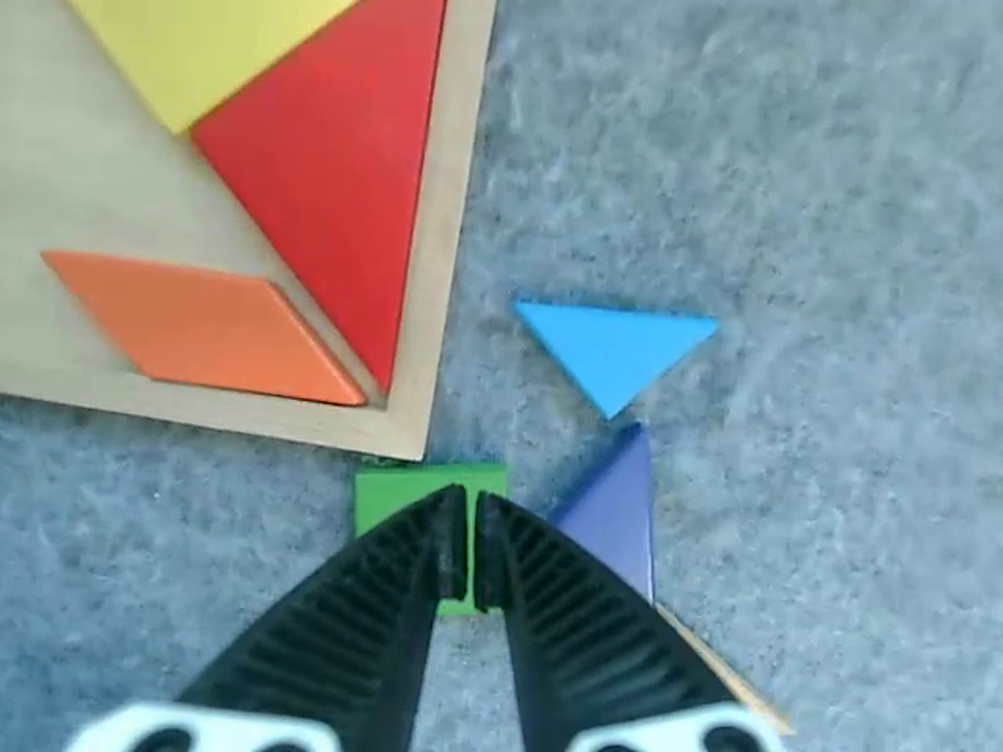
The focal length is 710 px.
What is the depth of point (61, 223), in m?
0.158
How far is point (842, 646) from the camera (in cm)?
18.1
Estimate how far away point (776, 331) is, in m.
0.169
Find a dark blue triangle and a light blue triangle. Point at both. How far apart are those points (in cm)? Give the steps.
Dark blue triangle: pixel (615, 505), depth ≈ 16.5 cm
Light blue triangle: pixel (615, 347), depth ≈ 16.0 cm
Offset in the image plane ≈ 3.7 cm
Depth offset = 16.5 - 16.0 = 0.5 cm
Distance = √(offset in the image plane² + depth offset²) = √(3.7² + 0.5²) = 3.7 cm
